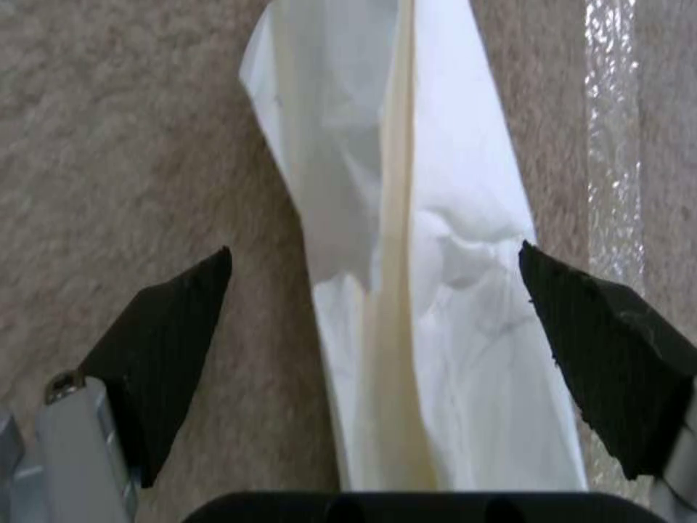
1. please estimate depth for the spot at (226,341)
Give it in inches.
The depth is 4.4 in.
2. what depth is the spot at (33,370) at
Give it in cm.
About 9.3 cm.
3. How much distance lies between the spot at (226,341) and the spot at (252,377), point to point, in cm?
It comes to 1.2 cm.
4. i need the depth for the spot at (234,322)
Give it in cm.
Roughly 11.4 cm.
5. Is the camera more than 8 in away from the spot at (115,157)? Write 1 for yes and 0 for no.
0
